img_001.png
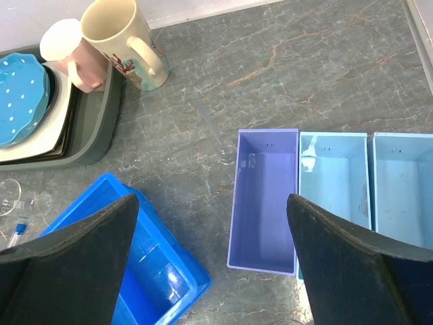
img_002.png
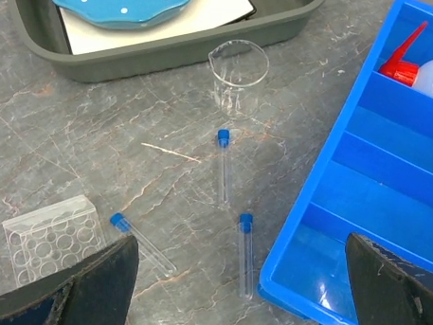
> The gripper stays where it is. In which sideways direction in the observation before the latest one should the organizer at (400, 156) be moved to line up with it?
Left
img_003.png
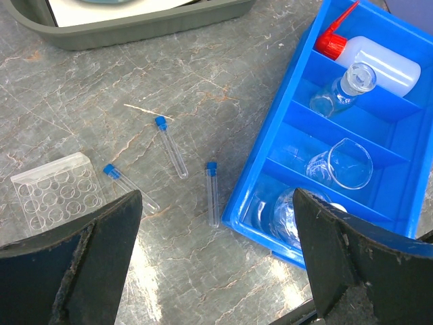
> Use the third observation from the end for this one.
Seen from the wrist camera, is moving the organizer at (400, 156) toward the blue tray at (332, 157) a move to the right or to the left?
Left
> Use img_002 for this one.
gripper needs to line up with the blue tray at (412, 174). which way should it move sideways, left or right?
Right
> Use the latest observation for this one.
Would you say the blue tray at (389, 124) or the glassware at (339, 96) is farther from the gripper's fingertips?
The blue tray
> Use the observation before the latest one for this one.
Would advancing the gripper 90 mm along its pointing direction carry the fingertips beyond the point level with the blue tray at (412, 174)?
Nope
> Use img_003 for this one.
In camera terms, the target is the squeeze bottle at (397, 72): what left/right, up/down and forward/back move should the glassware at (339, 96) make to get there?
96 mm to the right; 41 mm up; 28 mm forward
